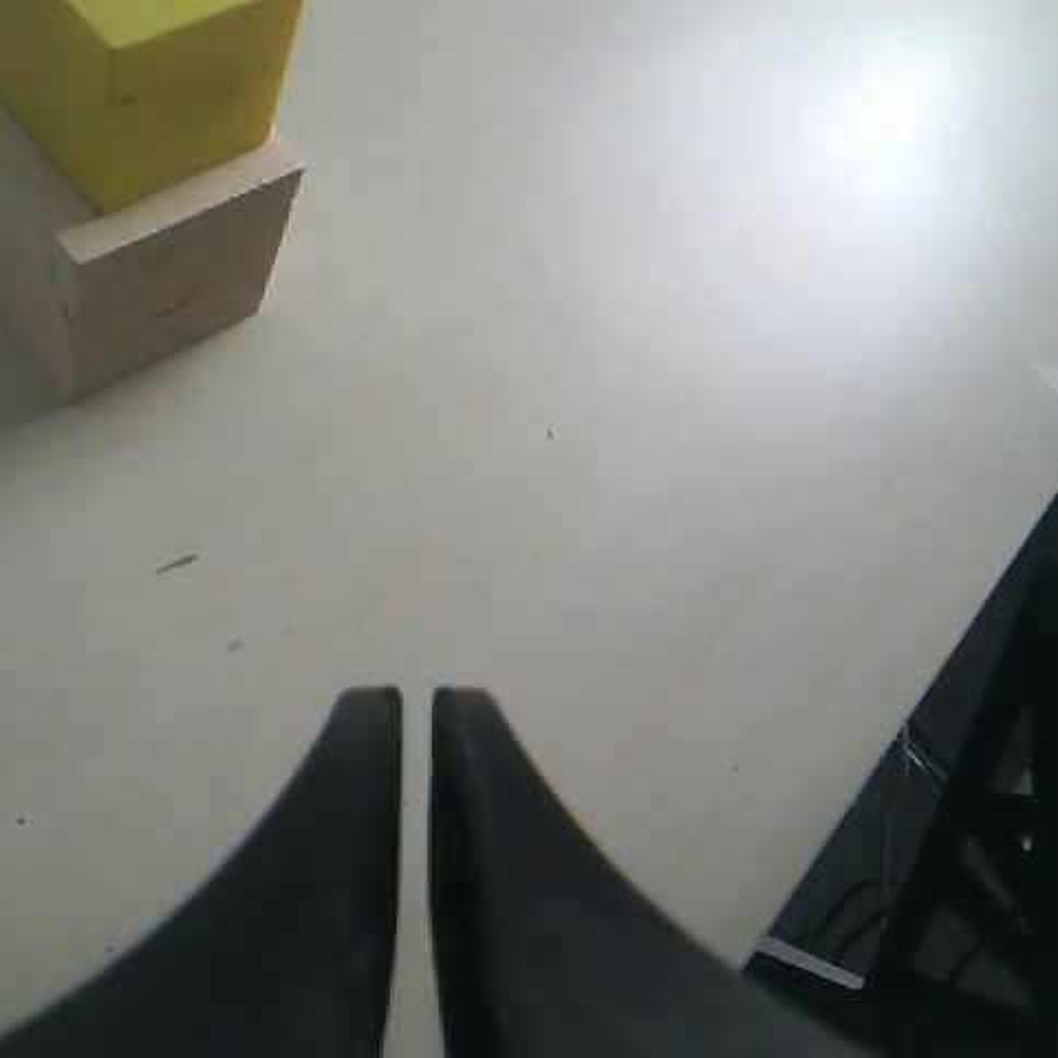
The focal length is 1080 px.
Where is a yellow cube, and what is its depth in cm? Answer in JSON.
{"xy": [139, 93], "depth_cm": 26.6}
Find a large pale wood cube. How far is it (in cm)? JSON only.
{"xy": [115, 292], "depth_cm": 31.3}
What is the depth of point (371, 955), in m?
0.07
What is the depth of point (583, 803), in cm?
35.5
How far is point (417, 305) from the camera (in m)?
0.42
